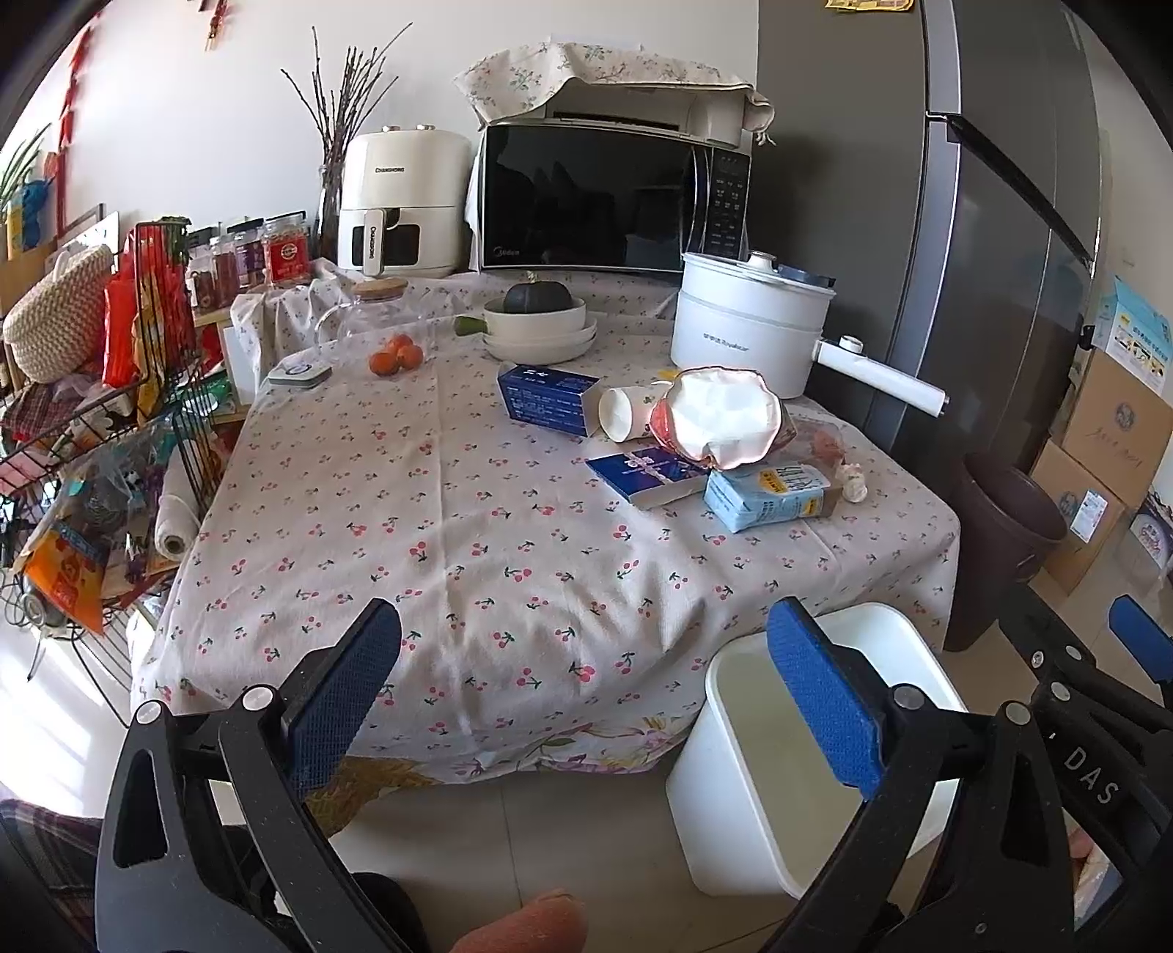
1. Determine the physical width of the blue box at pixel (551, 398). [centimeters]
~6.0 cm
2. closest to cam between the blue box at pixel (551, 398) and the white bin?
the white bin
